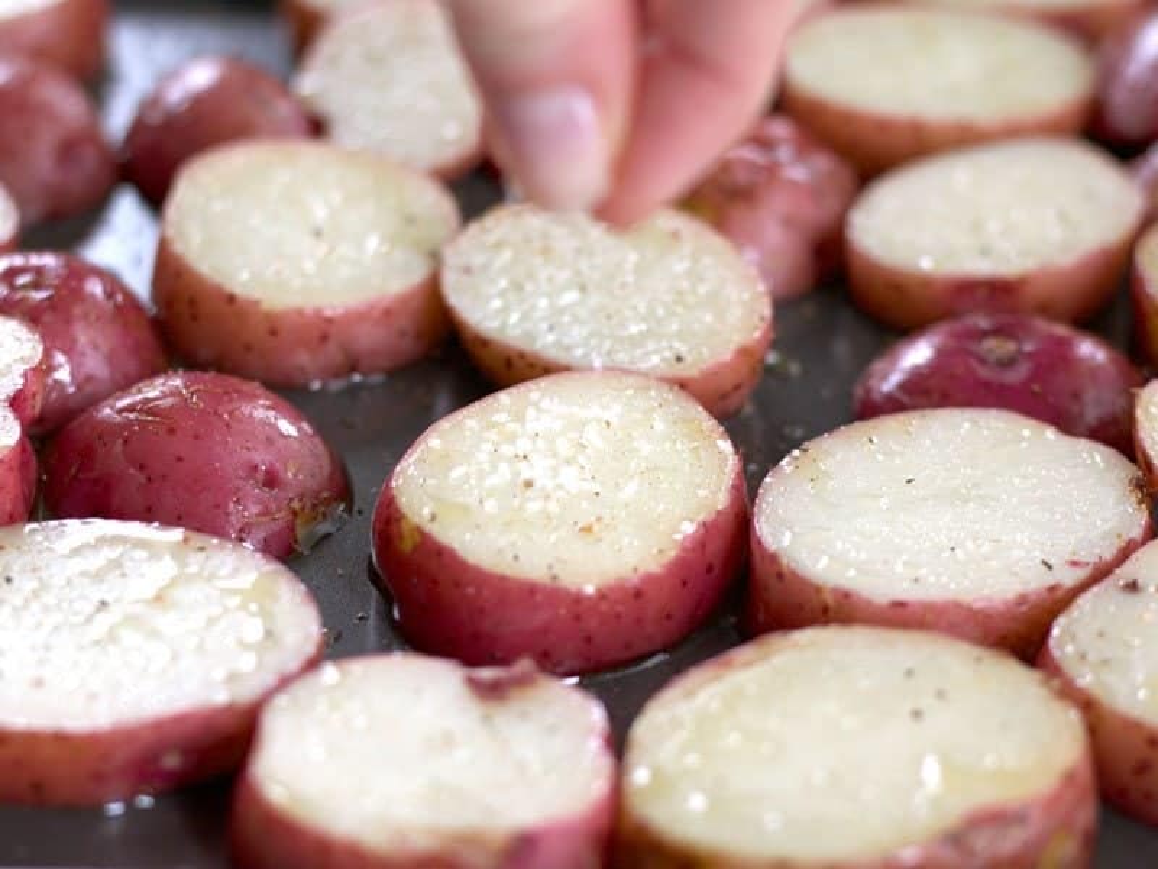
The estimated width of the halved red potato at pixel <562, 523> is 4.6 centimetres.
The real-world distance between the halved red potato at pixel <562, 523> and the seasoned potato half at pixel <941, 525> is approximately 4.8 centimetres.
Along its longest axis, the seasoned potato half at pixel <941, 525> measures 5.0 centimetres.
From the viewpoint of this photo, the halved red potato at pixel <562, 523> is 34.0 centimetres away.
